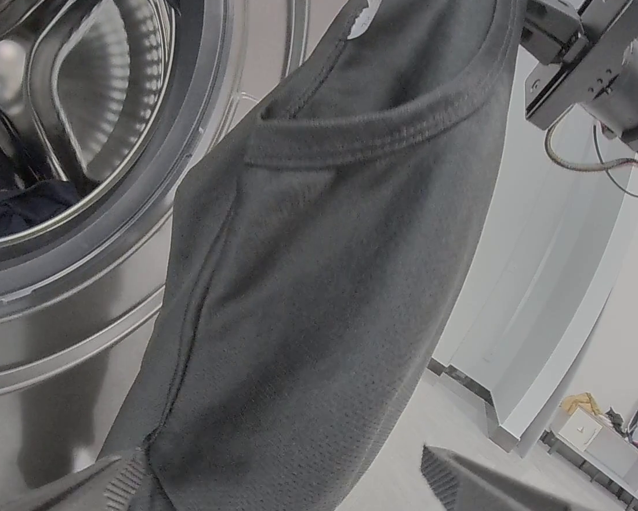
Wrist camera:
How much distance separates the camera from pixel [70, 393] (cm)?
~17.8 centimetres
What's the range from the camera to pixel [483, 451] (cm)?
~112.0 centimetres
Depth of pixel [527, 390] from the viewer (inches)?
~51.8 inches
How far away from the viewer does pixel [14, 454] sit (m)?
~0.139 metres
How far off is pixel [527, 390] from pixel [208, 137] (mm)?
~1785 millimetres
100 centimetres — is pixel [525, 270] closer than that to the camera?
nope
